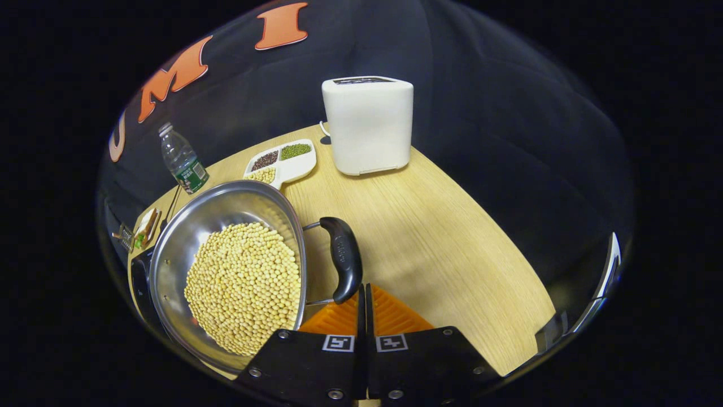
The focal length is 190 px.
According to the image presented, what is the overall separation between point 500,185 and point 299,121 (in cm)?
73.0

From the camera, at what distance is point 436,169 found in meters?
0.276

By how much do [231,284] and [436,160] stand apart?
0.781 m

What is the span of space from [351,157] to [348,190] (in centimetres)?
5.5

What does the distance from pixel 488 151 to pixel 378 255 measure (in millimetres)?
560

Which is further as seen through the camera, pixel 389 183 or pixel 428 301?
pixel 389 183

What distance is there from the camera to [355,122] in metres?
0.207

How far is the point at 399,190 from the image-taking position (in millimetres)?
251

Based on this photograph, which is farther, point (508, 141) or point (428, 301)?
point (508, 141)

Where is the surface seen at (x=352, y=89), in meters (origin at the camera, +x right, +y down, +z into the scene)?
(-0.011, -0.161, 0.171)

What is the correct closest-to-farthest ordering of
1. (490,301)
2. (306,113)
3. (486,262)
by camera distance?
(490,301)
(486,262)
(306,113)

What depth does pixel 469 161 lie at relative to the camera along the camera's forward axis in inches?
21.80

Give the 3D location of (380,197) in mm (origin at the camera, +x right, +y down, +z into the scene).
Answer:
(25, -16, 245)

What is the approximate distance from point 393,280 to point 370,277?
2.4cm

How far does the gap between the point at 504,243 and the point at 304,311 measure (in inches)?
9.08

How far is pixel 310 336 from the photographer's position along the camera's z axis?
0.061 metres

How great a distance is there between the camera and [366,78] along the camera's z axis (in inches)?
10.26

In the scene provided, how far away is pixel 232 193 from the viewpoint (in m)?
0.204

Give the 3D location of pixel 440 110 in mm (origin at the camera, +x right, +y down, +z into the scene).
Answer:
(294, -413, 535)

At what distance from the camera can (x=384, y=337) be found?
0.205ft

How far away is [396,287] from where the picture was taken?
0.159 metres

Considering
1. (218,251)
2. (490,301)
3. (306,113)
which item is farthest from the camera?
(306,113)
